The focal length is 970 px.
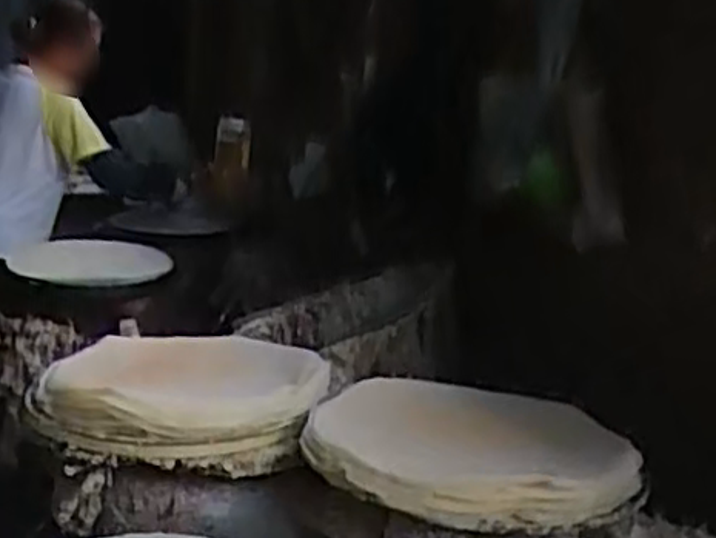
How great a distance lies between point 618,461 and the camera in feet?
3.460

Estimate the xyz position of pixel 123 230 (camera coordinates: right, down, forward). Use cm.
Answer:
(-65.2, -10.7, 269.8)

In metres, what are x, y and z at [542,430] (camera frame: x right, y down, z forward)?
(0.225, 0.197, 1.185)

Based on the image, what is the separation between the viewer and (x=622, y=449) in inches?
43.03

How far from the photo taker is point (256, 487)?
3.753 feet

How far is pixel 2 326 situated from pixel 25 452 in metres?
0.294

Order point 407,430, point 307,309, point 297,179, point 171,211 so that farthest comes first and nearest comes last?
point 171,211
point 297,179
point 307,309
point 407,430

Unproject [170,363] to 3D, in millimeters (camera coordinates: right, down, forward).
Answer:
(-266, 133, 1372)

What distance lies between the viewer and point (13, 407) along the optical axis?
85.70 inches

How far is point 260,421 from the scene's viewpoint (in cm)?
115.4

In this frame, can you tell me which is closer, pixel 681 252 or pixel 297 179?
pixel 681 252

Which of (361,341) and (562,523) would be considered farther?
(361,341)

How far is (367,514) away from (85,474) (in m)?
0.347

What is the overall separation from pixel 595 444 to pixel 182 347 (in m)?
0.608

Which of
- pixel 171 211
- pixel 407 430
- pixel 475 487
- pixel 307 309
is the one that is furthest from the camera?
pixel 171 211

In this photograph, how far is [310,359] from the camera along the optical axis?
1.333 metres

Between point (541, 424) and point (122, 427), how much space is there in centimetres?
50.7

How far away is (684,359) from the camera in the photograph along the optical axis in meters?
1.700

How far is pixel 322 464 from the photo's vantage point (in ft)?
3.416

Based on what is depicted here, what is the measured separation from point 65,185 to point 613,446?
2.067 metres

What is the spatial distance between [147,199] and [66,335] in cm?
69.4

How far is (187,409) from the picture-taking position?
1.138 m
